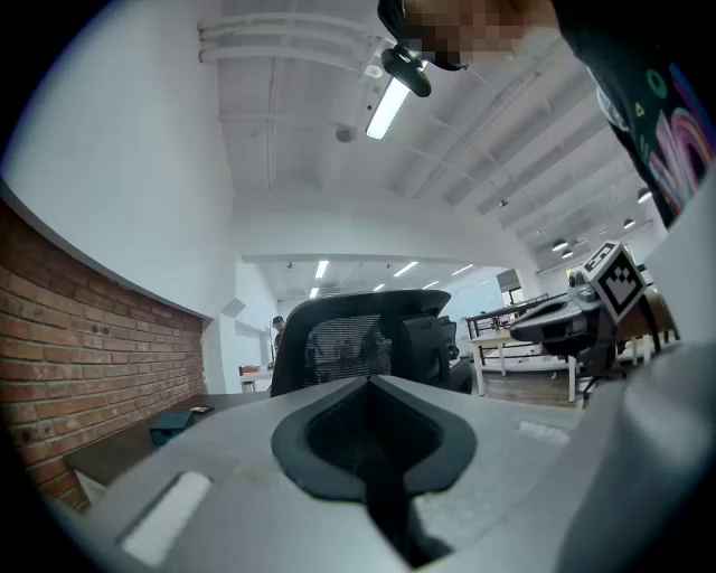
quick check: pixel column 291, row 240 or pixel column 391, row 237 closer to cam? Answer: Pixel column 291, row 240.
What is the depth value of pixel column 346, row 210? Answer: 2.20 m.
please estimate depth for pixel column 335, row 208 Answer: 2.15 m.
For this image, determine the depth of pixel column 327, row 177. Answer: 2.10 m.
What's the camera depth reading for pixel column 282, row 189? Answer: 1.96 m.
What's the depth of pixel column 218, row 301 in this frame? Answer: 1.31 m.
